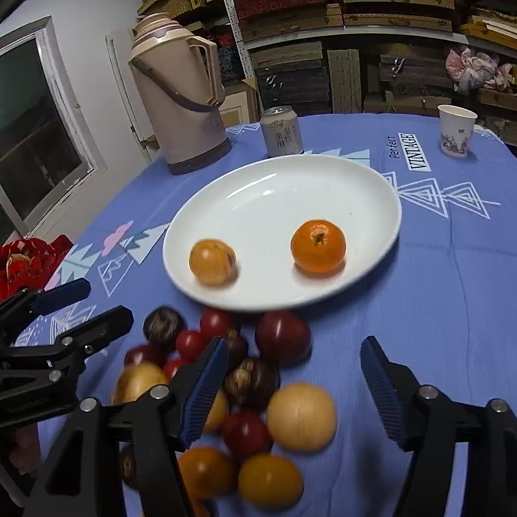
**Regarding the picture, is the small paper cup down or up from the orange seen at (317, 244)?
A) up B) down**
A

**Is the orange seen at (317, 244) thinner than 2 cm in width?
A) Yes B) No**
B

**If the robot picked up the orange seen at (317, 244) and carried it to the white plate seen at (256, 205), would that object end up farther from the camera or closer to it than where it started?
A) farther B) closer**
A

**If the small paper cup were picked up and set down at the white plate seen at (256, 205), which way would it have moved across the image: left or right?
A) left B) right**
A

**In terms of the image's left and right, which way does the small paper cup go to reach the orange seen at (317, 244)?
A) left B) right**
A

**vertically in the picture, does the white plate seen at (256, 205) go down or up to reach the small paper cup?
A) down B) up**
B

